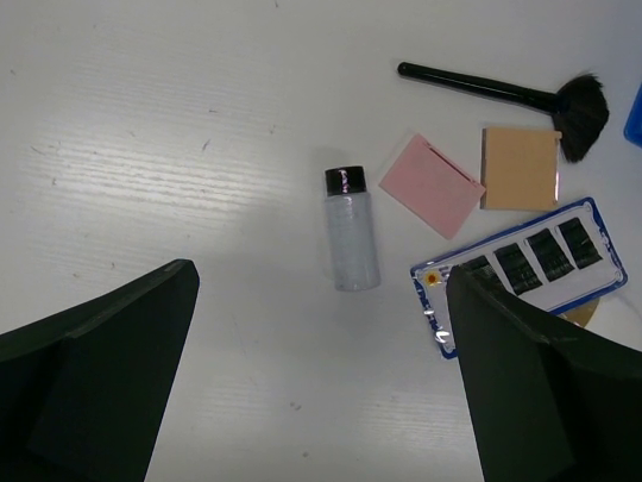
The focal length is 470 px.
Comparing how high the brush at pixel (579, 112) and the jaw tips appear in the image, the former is higher.
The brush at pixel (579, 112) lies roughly 0.339 m from the fingertips.
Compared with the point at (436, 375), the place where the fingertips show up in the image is higher.
